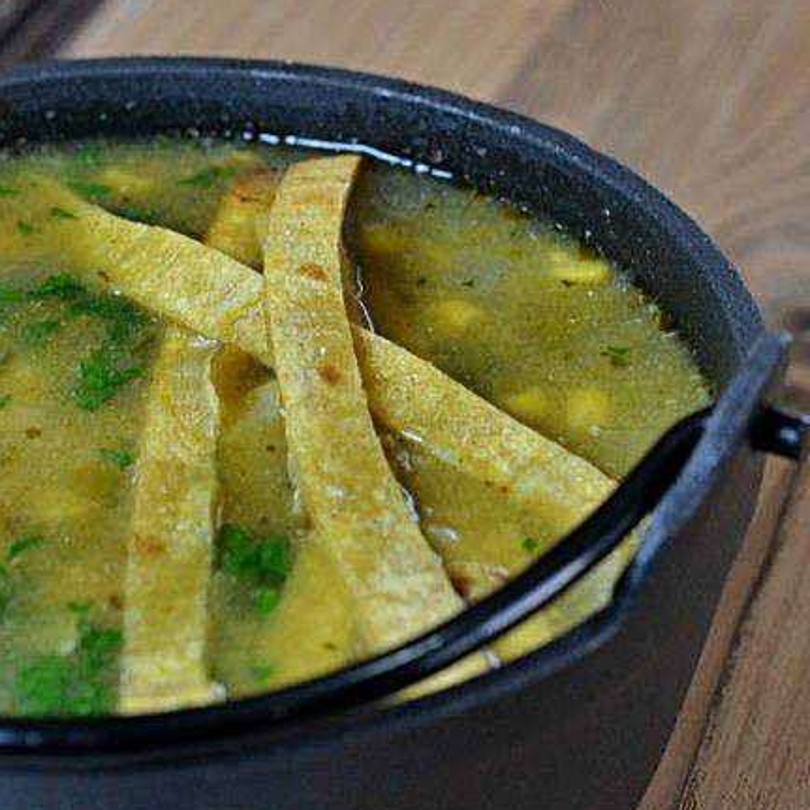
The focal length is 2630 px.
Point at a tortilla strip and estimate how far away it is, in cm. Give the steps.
Location: (382, 363)
Endpoints: (62, 220), (604, 498)
Size in pixels = √((604 − 62)² + (498 − 220)²) = 609 px
Actual size ≈ 9.4 cm
Depth = focal length × actual size ÷ size in pixels = 2630 × 9.4 ÷ 609 = 40.6 cm
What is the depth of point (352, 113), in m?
0.476
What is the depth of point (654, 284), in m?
0.434
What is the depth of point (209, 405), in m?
0.406
